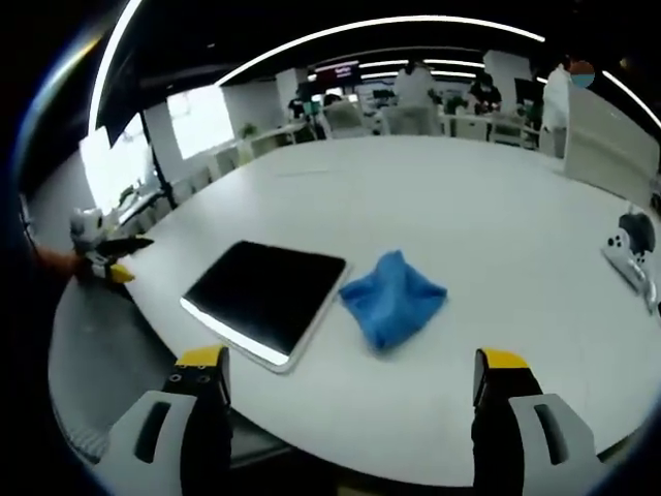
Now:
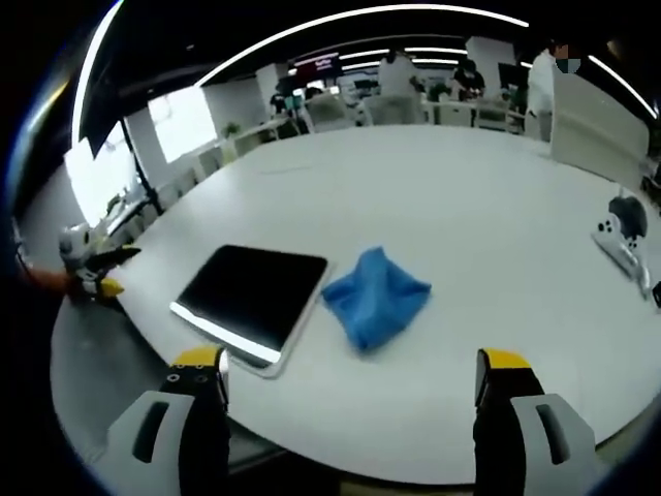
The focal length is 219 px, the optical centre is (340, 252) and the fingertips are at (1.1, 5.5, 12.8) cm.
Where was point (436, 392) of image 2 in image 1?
[448, 393]
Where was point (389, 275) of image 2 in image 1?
[407, 278]
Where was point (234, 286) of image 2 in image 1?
[248, 283]
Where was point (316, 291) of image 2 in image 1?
[333, 290]
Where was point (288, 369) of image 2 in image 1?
[302, 365]
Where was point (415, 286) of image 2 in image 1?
[432, 290]
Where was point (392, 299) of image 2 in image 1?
[411, 300]
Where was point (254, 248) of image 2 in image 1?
[271, 246]
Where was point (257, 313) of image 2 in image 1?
[271, 310]
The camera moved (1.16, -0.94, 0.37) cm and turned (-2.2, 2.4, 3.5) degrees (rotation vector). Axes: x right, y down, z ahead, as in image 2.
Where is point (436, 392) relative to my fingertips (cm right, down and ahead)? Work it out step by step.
In image 1: (448, 393)
Lens distortion: too large to triangulate
Depth by eye ≈ 14.2 cm
Right of the camera ≈ 8.0 cm
Down from the camera ≈ 11.6 cm
Offset = (right, down, depth) - fingertips = (8.0, 11.6, 14.2) - (1.1, 5.5, 12.8) = (6.9, 6.1, 1.4) cm
Between the fingers? no
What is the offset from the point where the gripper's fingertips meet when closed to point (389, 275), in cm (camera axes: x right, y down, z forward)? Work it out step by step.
In image 1: (407, 278)
Lens distortion: small
Without the rotation = (407, 278) rotated by (2.2, -2.4, -3.5) degrees = (398, 265)
Disparity in y = 265 - 275 = -10 px
Pixels from centre = 265 - 252 = 13 px
Depth = (focal length · move down - pixels from centre · move ahead) / disparity = (219 · (-0.94) - 13 · 0.37) / (-10) = (-205.86 - 4.81) / (-10) = -210.67 / (-10) = 21.1 cm
Right of the camera = (x - centre x) · depth / focal length = (389 - 340) · 21.1 / 219 = 4.7 cm
Down from the camera = (y - centre y) · depth / focal length = (275 - 252) · 21.1 / 219 = 2.2 cm
Offset = (right, down, depth) - fingertips = (4.7, 2.2, 21.1) - (1.1, 5.5, 12.8) = (3.6, -3.3, 8.3) cm
Between the fingers? no
